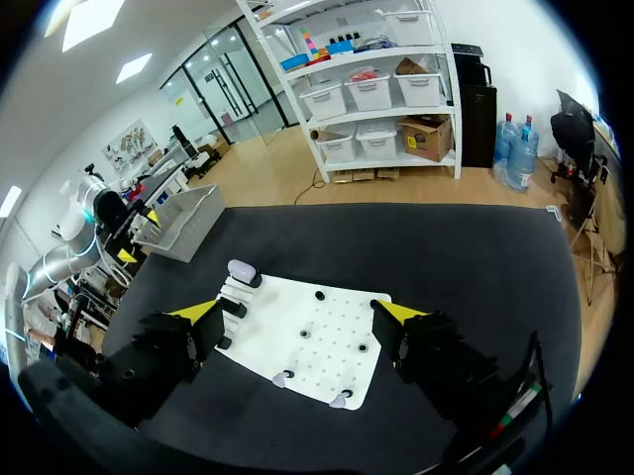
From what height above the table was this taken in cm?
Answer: Approx. 27.2 centimeters.
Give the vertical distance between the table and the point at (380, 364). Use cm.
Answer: Approx. 0.0 centimeters.
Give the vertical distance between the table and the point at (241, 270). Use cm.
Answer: Approx. 5.7 centimeters.
